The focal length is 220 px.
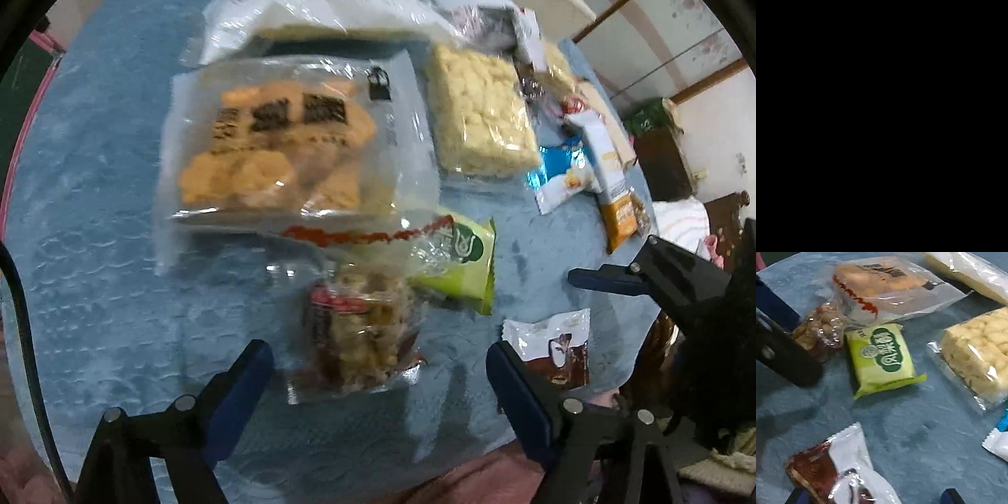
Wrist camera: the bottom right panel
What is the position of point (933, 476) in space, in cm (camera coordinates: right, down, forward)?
(3.1, 5.8, 12.1)

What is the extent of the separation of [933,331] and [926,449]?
0.350 feet

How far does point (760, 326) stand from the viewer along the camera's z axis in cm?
9.3

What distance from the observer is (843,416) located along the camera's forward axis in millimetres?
144

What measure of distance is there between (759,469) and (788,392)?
0.060 metres

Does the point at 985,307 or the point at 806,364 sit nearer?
the point at 806,364

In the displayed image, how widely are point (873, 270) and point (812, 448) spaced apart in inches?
6.42

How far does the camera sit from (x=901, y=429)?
139mm

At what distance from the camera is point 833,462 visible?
0.116 metres

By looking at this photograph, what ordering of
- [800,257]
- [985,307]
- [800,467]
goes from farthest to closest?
[800,257] → [985,307] → [800,467]

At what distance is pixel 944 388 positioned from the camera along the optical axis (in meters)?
0.157

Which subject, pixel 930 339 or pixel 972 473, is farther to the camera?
pixel 930 339

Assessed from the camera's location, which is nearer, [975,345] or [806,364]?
[806,364]

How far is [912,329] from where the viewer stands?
0.193 metres

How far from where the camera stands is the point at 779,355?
0.105m

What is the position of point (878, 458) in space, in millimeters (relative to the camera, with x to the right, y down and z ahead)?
(-2, 48, 127)

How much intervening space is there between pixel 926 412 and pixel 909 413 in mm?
11

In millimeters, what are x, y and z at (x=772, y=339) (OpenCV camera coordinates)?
(-53, -22, 100)

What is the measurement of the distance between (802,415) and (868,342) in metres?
0.070

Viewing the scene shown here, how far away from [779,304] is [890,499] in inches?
7.35

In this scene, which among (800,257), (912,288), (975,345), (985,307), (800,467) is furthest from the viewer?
(800,257)

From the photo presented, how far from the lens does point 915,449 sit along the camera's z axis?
13.1cm

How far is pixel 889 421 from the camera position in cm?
14.2
